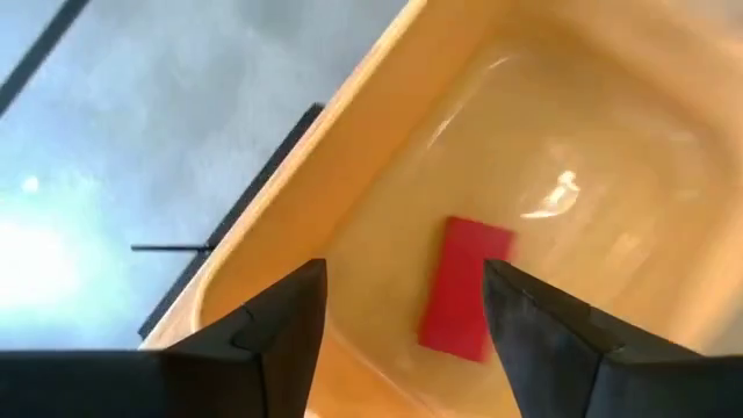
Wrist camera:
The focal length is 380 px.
The forward offset of the red bar at (464, 287) from the gripper's fingertips along the approach axis is 5.0 cm.
To center the red bar at (464, 287) on the tool axis, the gripper moves 3.0 cm right and 3.3 cm down.
